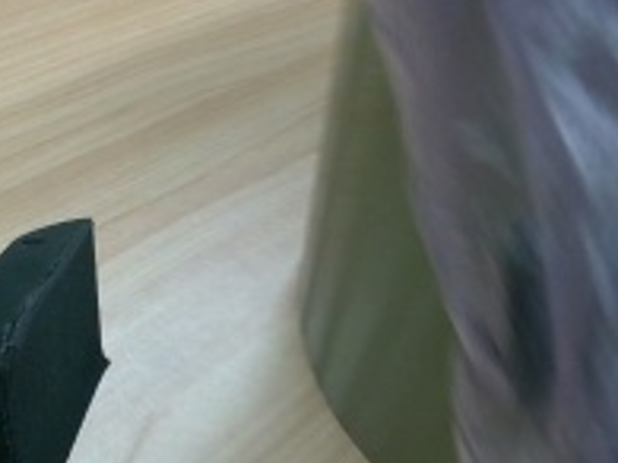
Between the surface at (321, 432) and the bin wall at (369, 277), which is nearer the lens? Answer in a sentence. The bin wall at (369, 277) sits closer.
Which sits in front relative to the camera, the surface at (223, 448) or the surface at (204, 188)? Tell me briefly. Closer: the surface at (223, 448)
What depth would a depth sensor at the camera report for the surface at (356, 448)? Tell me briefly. Estimated at 8.1 inches.
